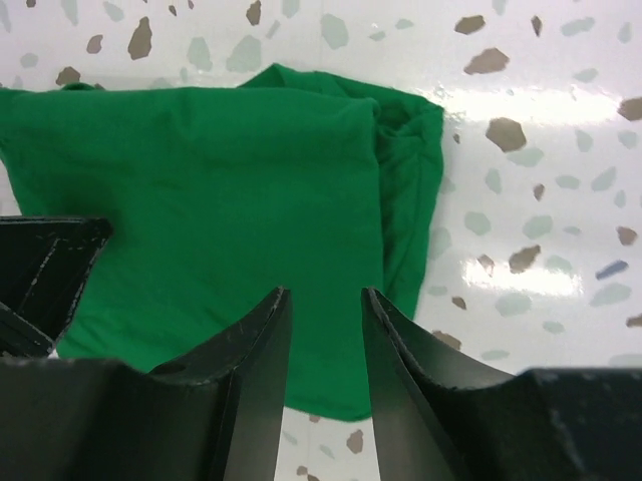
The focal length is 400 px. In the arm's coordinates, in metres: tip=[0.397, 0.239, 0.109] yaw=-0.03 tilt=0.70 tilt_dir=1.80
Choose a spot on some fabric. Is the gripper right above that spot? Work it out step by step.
Fabric: at (291, 179)
Where the gripper would land: (354, 253)
Offset right in the picture ≈ -0.033 m
Offset up in the picture ≈ 0.040 m
Picture right, in the arm's axes = (cos(yaw), sin(yaw)) = (cos(-0.03), sin(-0.03)) = (1.000, -0.030)
Picture up, in the arm's axes = (-sin(yaw), cos(yaw)) = (0.030, 1.000)
Move = offset right × picture right + offset up × picture up = -0.033 × (1.000, -0.030) + 0.040 × (0.030, 1.000) = (-0.032, 0.041) m
Target = tip + move = (0.397, 0.239) + (-0.032, 0.041) = (0.365, 0.280) m
Length of the move = √((-0.032)² + 0.041²) = 0.052 m
Lined up (within 0.02 m)? 0.052 ≥ 0.02, so no
